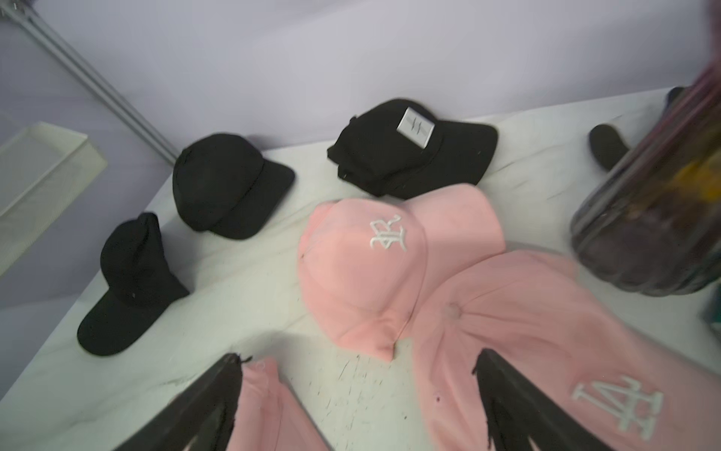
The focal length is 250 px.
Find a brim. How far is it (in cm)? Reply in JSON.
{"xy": [249, 215], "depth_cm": 46.3}
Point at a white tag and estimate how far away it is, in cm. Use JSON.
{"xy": [417, 127], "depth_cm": 38.7}
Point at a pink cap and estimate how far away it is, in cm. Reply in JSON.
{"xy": [379, 252], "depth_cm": 28.4}
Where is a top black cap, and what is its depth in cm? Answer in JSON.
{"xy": [144, 287], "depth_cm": 39.1}
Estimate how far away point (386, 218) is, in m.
0.304
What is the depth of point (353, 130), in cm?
38.6
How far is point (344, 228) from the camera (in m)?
0.296
